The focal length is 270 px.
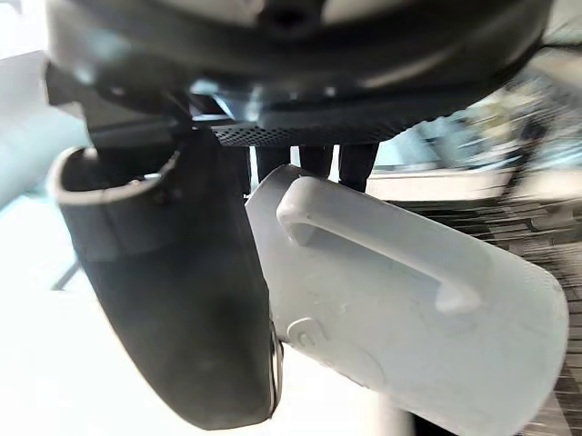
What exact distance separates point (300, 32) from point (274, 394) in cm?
8.5

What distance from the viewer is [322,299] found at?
0.276ft

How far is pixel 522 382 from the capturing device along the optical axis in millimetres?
74

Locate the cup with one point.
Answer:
(391, 282)

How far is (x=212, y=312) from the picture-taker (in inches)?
2.28

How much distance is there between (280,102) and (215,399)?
0.072 meters

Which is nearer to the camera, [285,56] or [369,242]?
[285,56]

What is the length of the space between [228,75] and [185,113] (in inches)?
0.44

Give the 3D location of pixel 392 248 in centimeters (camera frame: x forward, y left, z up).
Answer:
(7.8, -2.8, -0.8)

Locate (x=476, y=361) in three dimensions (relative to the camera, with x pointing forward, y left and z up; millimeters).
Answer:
(76, -51, -39)

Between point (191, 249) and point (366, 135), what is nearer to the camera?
point (191, 249)

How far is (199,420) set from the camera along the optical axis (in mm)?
71

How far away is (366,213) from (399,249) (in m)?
0.014

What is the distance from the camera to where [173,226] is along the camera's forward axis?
49 mm

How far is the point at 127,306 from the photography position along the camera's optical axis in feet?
0.177

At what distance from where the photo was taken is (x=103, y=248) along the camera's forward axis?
0.159ft

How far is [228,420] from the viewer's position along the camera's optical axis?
74 millimetres

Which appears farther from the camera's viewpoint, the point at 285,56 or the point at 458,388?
the point at 458,388
